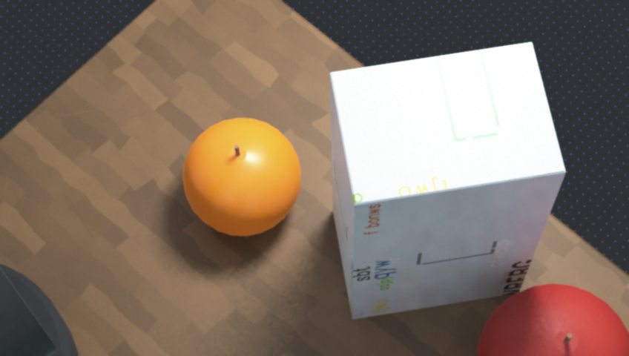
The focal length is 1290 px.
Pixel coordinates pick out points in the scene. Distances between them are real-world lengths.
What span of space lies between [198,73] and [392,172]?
0.242 metres

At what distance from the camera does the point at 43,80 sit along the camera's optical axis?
4.782 feet

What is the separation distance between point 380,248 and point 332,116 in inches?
2.65

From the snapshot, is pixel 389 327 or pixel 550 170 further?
pixel 389 327

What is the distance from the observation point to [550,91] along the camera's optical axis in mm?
1439

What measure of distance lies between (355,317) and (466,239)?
0.111 metres

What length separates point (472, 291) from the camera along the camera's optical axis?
2.302 ft

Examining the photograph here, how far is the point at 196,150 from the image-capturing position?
70.0cm

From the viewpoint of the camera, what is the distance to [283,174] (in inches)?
27.35

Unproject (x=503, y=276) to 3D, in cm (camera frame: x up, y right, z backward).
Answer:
(-5.2, 10.0, -68.5)

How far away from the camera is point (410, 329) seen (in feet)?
2.331

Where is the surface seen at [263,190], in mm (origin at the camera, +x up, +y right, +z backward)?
(-7, -27, -688)

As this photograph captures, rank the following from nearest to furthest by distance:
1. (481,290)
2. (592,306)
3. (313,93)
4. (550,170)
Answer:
(550,170) < (592,306) < (481,290) < (313,93)

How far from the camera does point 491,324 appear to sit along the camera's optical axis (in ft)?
2.153

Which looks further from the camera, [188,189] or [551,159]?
[188,189]

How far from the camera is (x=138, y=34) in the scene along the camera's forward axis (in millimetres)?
789

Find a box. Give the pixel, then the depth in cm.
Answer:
(440,177), 56.5 cm

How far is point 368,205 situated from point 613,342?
0.518ft
